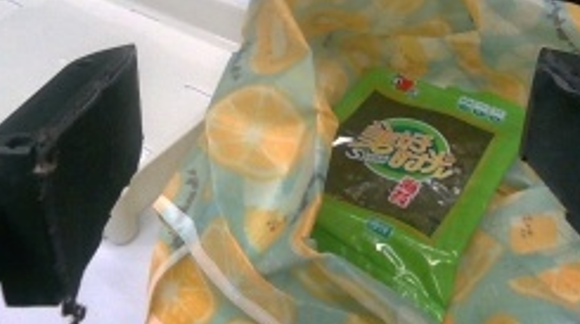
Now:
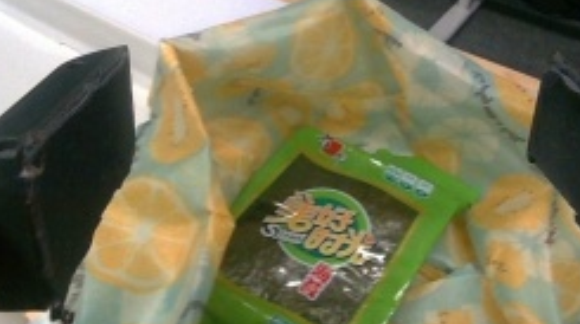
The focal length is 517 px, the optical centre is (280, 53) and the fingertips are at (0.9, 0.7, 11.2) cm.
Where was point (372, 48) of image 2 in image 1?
out of view
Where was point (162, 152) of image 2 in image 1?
[263, 68]
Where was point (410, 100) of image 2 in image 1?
[482, 29]
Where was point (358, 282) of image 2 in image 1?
[444, 192]
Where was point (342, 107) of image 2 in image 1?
[404, 57]
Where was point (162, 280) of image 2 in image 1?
[276, 172]
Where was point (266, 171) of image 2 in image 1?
[344, 105]
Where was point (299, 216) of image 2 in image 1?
[380, 141]
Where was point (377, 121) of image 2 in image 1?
[440, 68]
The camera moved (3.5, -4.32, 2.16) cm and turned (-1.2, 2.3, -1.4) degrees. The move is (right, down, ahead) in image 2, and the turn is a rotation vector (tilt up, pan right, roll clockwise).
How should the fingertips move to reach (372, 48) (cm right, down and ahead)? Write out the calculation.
Match in image 1: out of view, so can't triangulate
Estimated depth ≈ 29.1 cm
Right of the camera = (x - centre x) × depth / focal length = (372 - 280) × 29.1 / 517 = 5.2 cm
Down from the camera = (y - centre y) × depth / focal length = (48 - 53) × 29.1 / 517 = -0.3 cm
Offset = (right, down, depth) - fingertips = (5.2, -0.3, 29.1) - (0.9, 0.7, 11.2) = (4.3, -1.0, 17.9) cm
Between the fingers? no
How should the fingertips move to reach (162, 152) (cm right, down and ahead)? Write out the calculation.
Match in image 1: (263, 68)
Lens distortion: small
Corrected for the turn = (263, 68) rotated by (1.2, -2.3, 1.4) degrees = (242, 57)
Shift in y = 57 - 152 = -95 px
Pixels from centre = 57 - 53 = 4 px
Depth = (focal length × move down - pixels from centre × move ahead) / shift = (517 × (-4.32) - 4 × 2.16) / (-95) = (-2233.44 - 8.64) / (-95) = -2242.08 / (-95) = 23.6 cm
Right of the camera = (x - centre x) × depth / focal length = (162 - 280) × 23.6 / 517 = -5.4 cm
Down from the camera = (y - centre y) × depth / focal length = (152 - 53) × 23.6 / 517 = 4.5 cm
Offset = (right, down, depth) - fingertips = (-5.4, 4.5, 23.6) - (0.9, 0.7, 11.2) = (-6.3, 3.8, 12.4) cm
Between the fingers? no
